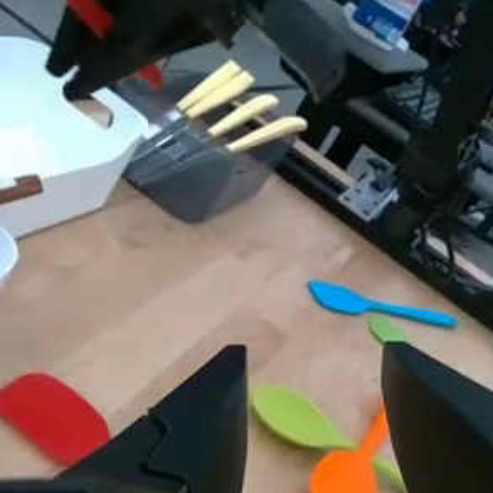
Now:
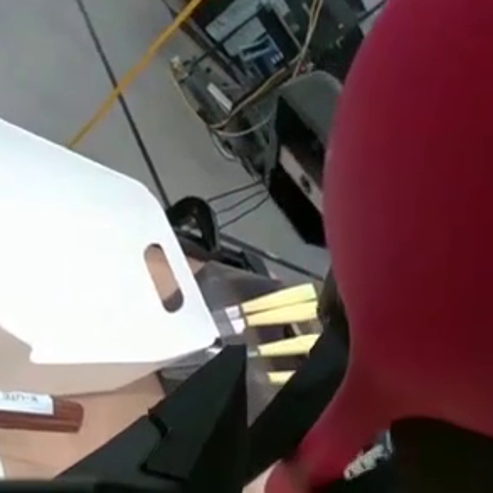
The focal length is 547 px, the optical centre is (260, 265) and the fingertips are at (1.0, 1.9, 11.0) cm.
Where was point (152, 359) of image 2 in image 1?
[105, 160]
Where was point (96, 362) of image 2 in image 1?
[57, 173]
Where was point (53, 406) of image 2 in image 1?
[15, 182]
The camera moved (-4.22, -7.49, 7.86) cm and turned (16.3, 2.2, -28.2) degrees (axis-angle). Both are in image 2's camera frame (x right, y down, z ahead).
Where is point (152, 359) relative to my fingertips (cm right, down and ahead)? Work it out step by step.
Match in image 1: (105, 160)
Lens distortion: small
Corrected for the turn = (105, 160) rotated by (-16.3, -2.2, 28.2) degrees = (118, 246)
Shift in y = 246 − 359 = -113 px
Pixels from centre = 246 − 265 = -19 px
Depth = (focal length × move down − pixels from centre × move ahead) / shift = (547 × (-7.49) − (-19) × 7.86) / (-113) = (-4097.03 − (-149.34)) / (-113) = -3947.69 / (-113) = 34.9 cm
Right of the camera = (x − centre x) × depth / focal length = (152 − 260) × 34.9 / 547 = -6.9 cm
Down from the camera = (y − centre y) × depth / focal length = (359 − 265) × 34.9 / 547 = 6.0 cm
From the fingertips = (right, down, depth) − fingertips = (-6.9, 6.0, 34.9) − (1.0, 1.9, 11.0) = (-7.9, 4.1, 23.9) cm
Would closing now pinch that exact spot? no
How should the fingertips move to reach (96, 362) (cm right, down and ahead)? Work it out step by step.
Match in image 1: (57, 173)
Lens distortion: small
Corrected for the turn = (57, 173) rotated by (-16.3, -2.2, 28.2) degrees = (70, 235)
Shift in y = 235 − 362 = -127 px
Pixels from centre = 235 − 265 = -30 px
Depth = (focal length × move down − pixels from centre × move ahead) / shift = (547 × (-7.49) − (-30) × 7.86) / (-127) = (-4097.03 − (-235.8)) / (-127) = -3861.23 / (-127) = 30.4 cm
Right of the camera = (x − centre x) × depth / focal length = (96 − 260) × 30.4 / 547 = -9.1 cm
Down from the camera = (y − centre y) × depth / focal length = (362 − 265) × 30.4 / 547 = 5.4 cm
From the fingertips = (right, down, depth) − fingertips = (-9.1, 5.4, 30.4) − (1.0, 1.9, 11.0) = (-10.1, 3.5, 19.4) cm
Would closing now pinch that exact spot? no
